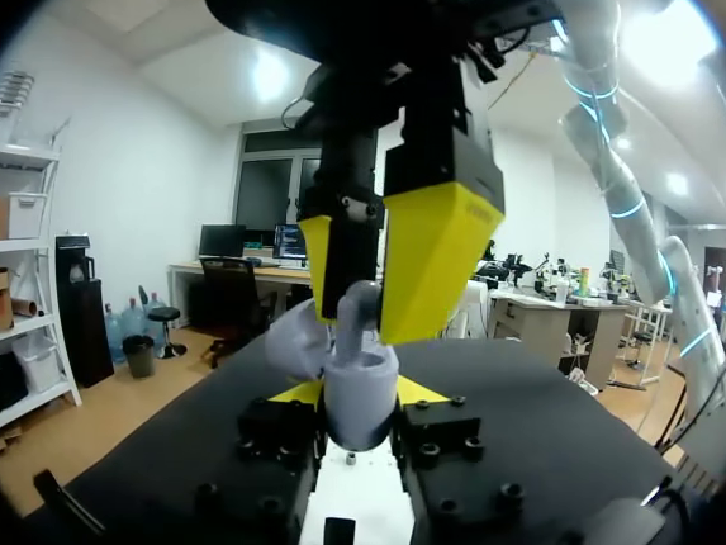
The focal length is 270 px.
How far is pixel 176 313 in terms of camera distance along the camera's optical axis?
5.804 ft

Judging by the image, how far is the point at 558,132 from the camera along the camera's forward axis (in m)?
2.187

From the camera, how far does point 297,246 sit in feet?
8.199

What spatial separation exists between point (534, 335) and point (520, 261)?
61.1cm

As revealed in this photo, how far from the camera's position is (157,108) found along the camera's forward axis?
1.600 meters

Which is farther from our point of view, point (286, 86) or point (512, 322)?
point (286, 86)

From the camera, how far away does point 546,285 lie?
82.82 inches

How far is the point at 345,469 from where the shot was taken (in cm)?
20.9

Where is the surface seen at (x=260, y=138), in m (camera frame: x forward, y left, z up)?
(3.039, 1.353, 1.783)

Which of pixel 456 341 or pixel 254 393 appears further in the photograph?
pixel 456 341

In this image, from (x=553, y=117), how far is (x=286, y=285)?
3294 mm

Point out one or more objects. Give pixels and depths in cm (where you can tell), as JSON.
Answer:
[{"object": "earbud", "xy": [356, 306]}, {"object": "open lavender case", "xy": [359, 404], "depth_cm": 7.1}]

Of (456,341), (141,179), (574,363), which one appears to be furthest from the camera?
(141,179)

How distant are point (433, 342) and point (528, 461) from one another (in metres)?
0.431

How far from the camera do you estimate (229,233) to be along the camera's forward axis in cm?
252.8

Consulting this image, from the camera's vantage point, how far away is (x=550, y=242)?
2.517 metres

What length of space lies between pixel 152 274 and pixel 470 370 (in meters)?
2.671

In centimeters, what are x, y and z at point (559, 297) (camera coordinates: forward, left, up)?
(139.0, -128.1, -15.6)
